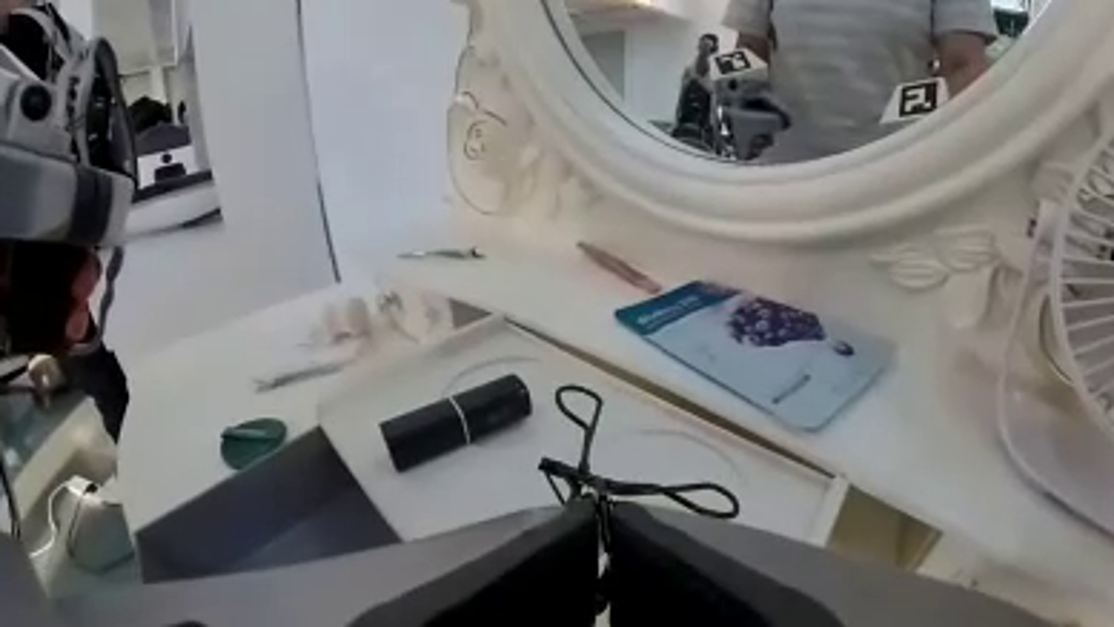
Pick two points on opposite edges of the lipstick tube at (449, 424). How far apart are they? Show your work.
Actual size ≈ 7.4 cm
Opposite edges: (386, 448), (529, 396)
Size in the image = √((529 − 386)² + (448 − 396)²) = 152 px
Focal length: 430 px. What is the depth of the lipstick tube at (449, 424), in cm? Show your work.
Depth = focal length × actual size ÷ size in the image = 430 × 7.4 ÷ 152 = 20.9 cm
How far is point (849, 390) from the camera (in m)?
0.206
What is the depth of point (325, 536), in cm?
20.9
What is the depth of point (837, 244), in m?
0.256
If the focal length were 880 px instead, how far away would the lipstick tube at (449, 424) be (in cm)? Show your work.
Depth = focal length × actual size ÷ size in the image = 880 × 7.4 ÷ 152 = 42.8 cm
